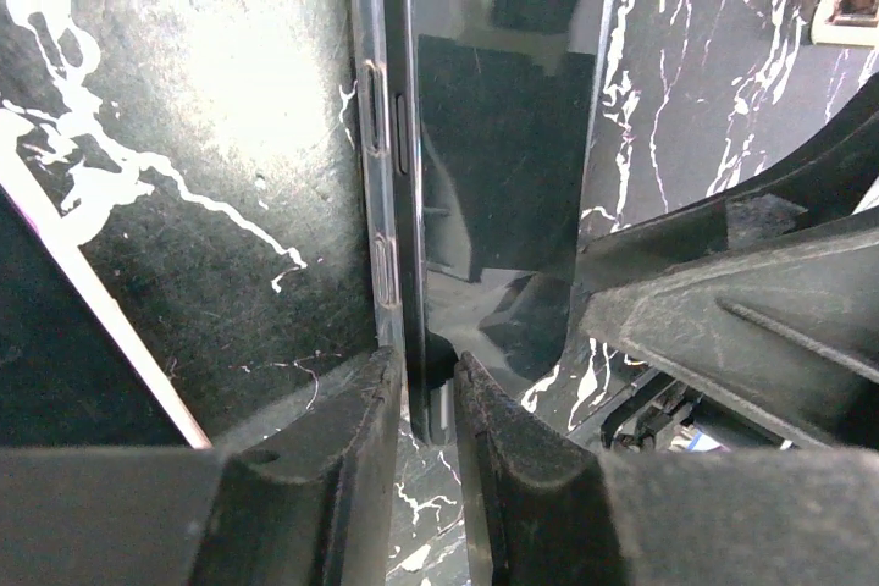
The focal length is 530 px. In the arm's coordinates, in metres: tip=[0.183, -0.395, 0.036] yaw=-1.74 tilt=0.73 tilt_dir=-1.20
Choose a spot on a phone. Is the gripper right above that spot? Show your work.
Phone: pixel (480, 92)
Spot straight below the gripper: (425, 360)
Gap right in the image ~ 0.019 m
Gap up in the image ~ 0.069 m
Image right, in the arm's axes = (cos(yaw), sin(yaw)) = (cos(-1.74), sin(-1.74)) = (-0.168, -0.986)
Image up, in the arm's axes = (-sin(yaw), cos(yaw)) = (0.986, -0.168)
Move = gap right * image right + gap up * image up = 0.019 * (-0.168, -0.986) + 0.069 * (0.986, -0.168) = (0.065, -0.030) m
Target = tip + move = (0.183, -0.395) + (0.065, -0.030) = (0.248, -0.425) m
Distance to move = sqrt(0.065**2 + (-0.030)**2) = 0.072 m
Lined up (within 0.02 m)? 0.072 >= 0.02, so no
